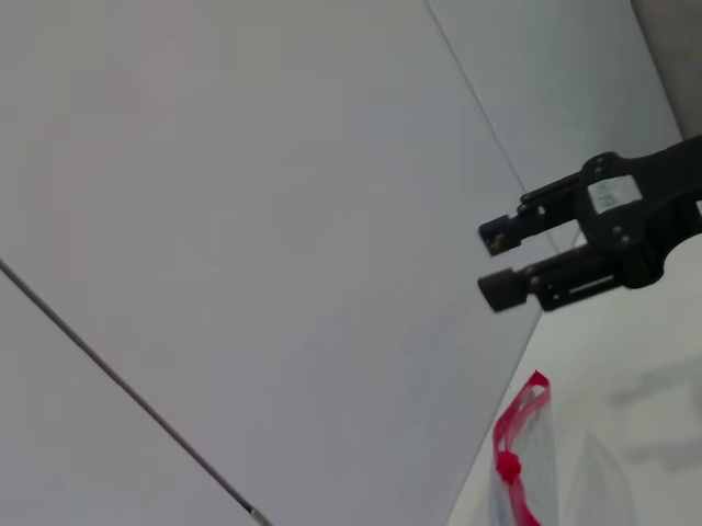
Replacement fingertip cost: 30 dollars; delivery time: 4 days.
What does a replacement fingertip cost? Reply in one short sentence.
A replacement fingertip costs 30 dollars.

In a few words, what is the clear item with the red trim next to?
The large pale panel

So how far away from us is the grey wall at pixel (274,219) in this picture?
approx. 42.8 cm

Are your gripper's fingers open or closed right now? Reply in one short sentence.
My gripper's fingers are open, with a gap between them.

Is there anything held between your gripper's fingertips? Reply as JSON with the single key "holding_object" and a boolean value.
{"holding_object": false}

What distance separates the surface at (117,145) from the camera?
approx. 35.7 cm

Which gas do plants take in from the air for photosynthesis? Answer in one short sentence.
Plants take in carbon dioxide for photosynthesis.

